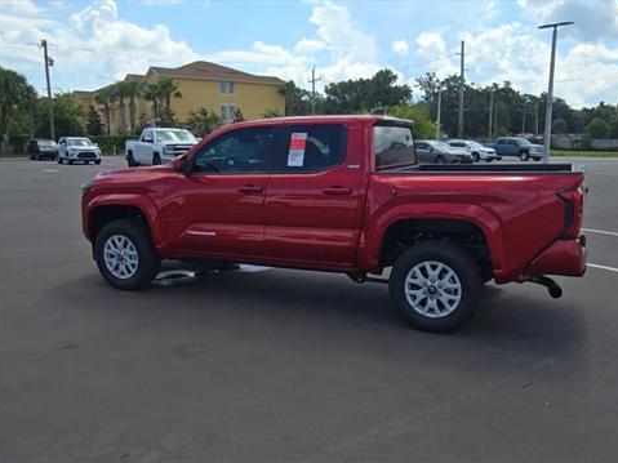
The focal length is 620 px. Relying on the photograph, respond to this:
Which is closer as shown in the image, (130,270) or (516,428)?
(516,428)

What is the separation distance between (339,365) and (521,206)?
193cm

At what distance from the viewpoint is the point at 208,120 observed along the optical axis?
6571 cm

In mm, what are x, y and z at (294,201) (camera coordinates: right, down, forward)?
(-131, -276, 5733)

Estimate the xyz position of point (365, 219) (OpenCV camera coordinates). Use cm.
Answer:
(51, -10, 546)

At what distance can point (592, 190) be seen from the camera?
18.9 metres

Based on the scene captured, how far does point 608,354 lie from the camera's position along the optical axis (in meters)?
4.81

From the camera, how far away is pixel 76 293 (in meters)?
6.67

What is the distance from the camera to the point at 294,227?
5.79 meters

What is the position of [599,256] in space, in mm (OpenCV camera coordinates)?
(4174, 352, 8728)

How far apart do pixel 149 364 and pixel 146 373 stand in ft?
0.58

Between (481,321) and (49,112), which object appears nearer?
(481,321)

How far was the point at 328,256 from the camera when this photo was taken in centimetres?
565

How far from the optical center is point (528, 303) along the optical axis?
20.5ft

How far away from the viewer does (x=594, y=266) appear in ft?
26.4

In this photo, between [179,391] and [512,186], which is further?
[512,186]

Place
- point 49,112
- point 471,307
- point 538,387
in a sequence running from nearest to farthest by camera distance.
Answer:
1. point 538,387
2. point 471,307
3. point 49,112

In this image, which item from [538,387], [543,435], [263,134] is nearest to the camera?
[543,435]

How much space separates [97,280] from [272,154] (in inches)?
110

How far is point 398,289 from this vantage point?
5378mm

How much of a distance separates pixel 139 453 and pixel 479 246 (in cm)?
337

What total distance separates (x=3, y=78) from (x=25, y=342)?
2230 inches

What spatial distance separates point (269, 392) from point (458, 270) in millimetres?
1975
